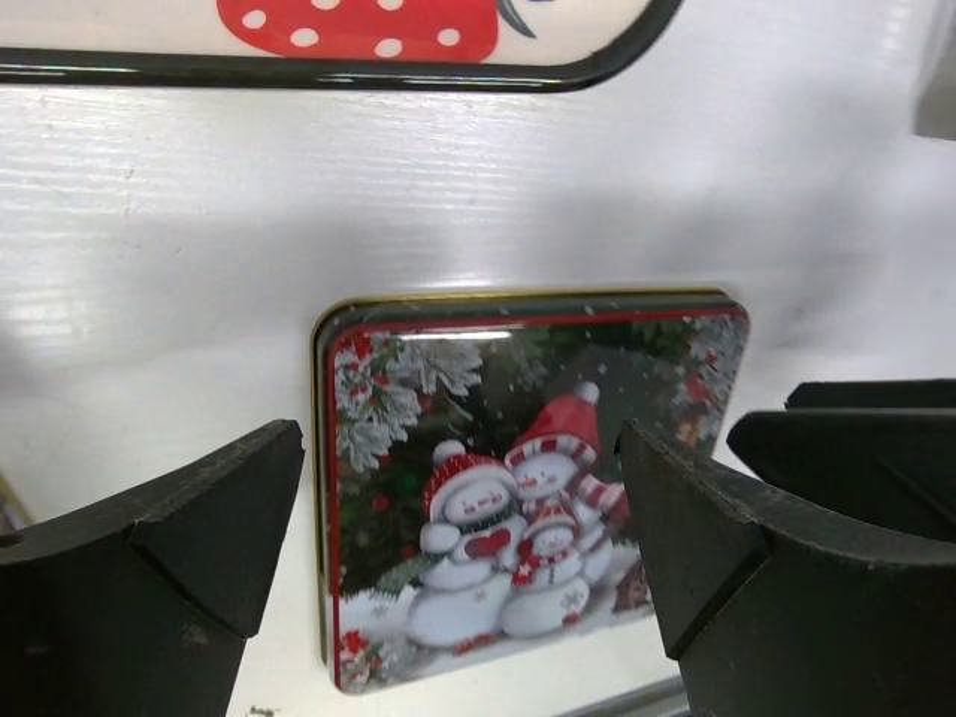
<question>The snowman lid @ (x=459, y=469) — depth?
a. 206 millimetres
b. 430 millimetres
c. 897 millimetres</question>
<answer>a.</answer>
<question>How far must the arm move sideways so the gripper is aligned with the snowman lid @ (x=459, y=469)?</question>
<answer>2 millimetres left</answer>
